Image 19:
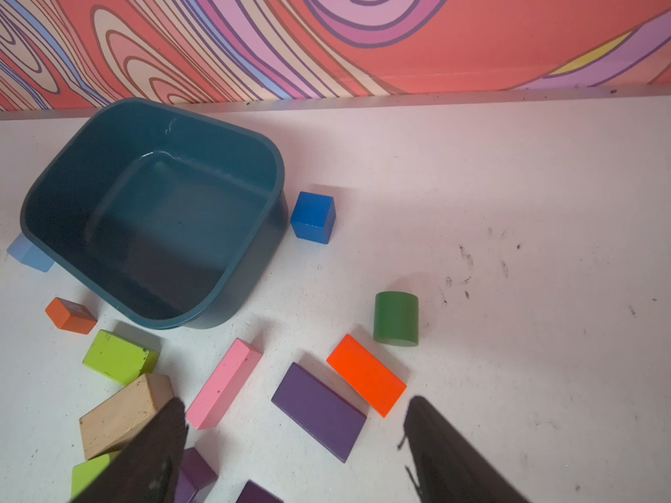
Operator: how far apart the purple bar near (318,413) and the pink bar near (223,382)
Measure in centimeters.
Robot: about 7.0 cm
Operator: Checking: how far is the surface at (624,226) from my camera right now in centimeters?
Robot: about 24.7 cm
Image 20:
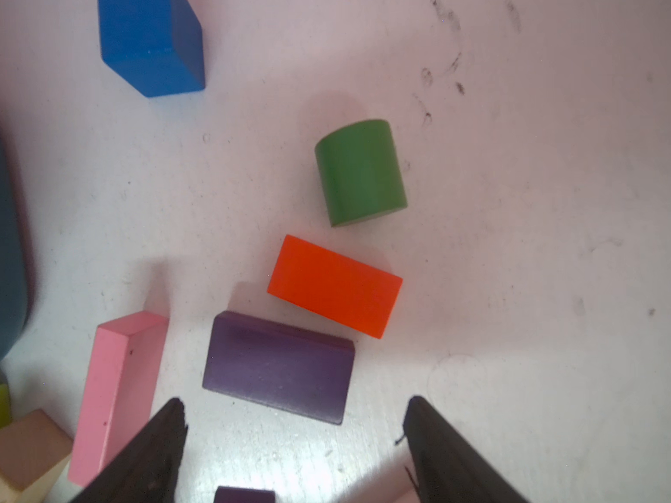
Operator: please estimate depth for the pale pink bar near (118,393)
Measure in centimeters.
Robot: about 10.6 cm
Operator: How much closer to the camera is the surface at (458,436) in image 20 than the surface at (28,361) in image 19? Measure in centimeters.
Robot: 16.6 cm
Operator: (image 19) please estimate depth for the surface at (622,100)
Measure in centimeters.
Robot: about 29.3 cm
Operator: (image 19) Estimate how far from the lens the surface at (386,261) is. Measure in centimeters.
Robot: about 25.2 cm
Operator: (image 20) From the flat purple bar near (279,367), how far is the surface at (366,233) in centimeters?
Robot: about 6.7 cm
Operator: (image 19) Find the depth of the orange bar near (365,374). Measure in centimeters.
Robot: about 20.9 cm
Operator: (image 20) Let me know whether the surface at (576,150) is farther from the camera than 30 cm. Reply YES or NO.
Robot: NO
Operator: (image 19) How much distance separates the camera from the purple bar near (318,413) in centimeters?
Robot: about 20.2 cm
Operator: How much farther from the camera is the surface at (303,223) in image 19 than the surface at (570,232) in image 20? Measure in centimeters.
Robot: 10.5 cm
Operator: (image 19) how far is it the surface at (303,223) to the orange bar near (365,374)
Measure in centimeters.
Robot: about 11.8 cm
